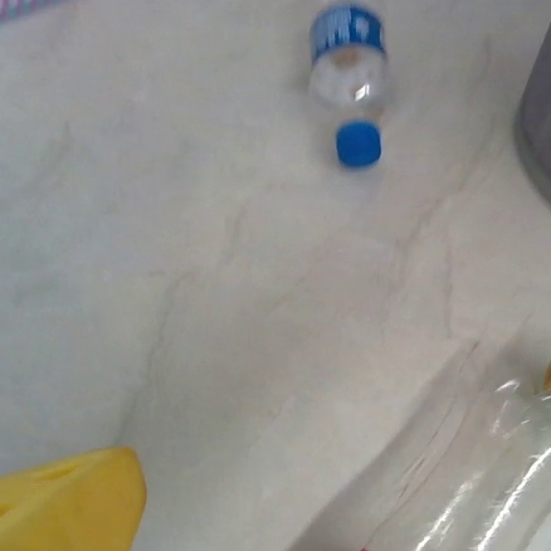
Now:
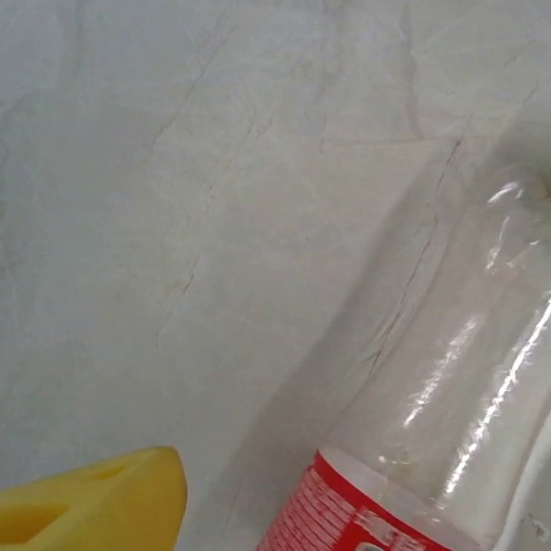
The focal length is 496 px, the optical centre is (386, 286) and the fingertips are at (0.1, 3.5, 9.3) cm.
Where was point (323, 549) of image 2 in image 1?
out of view
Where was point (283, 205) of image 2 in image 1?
[351, 369]
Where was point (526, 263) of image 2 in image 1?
[517, 436]
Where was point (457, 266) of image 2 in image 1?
[469, 432]
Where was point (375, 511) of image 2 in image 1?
out of view
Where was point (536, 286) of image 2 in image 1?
[523, 452]
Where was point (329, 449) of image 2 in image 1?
[375, 546]
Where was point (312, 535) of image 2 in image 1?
out of view
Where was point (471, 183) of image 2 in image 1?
[482, 373]
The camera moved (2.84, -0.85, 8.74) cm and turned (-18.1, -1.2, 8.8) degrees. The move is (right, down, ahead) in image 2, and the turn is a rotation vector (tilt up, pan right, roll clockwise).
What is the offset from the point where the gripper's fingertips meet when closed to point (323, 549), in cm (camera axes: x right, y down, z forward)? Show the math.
Same point in image 1: out of view, so can't triangulate
Depth by eye ≈ 12.1 cm
Right of the camera = (x - centre x) · depth / focal length = (323 - 386) · 12.1 / 496 = -1.5 cm
Down from the camera = (y - centre y) · depth / focal length = (549 - 286) · 12.1 / 496 = 6.4 cm
From the fingertips = (right, down, depth) - fingertips = (-1.5, 6.4, 12.1) - (0.1, 3.5, 9.3) = (-1.6, 2.9, 2.8) cm
Between the fingers? no
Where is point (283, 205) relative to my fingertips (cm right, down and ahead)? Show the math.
Same point in image 1: (351, 369)
Lens distortion: small
Corrected for the turn = (351, 369) rotated by (18.1, 1.2, -8.8) degrees = (363, 215)
Disparity in x = 363 - 283 = 80 px
Pixels from centre = 363 - 386 = -23 px
Depth = (focal length · move right - pixels from centre · move ahead) / disparity = (496 · 2.84 - (-23) · 8.74) / 80 = (1408.64 - (-201.02)) / 80 = 1609.66 / 80 = 20.1 cm
Right of the camera = (x - centre x) · depth / focal length = (283 - 386) · 20.1 / 496 = -4.2 cm
Down from the camera = (y - centre y) · depth / focal length = (205 - 286) · 20.1 / 496 = -3.3 cm
From the fingertips = (right, down, depth) - fingertips = (-4.2, -3.3, 20.1) - (0.1, 3.5, 9.3) = (-4.3, -6.8, 10.8) cm
Between the fingers? no
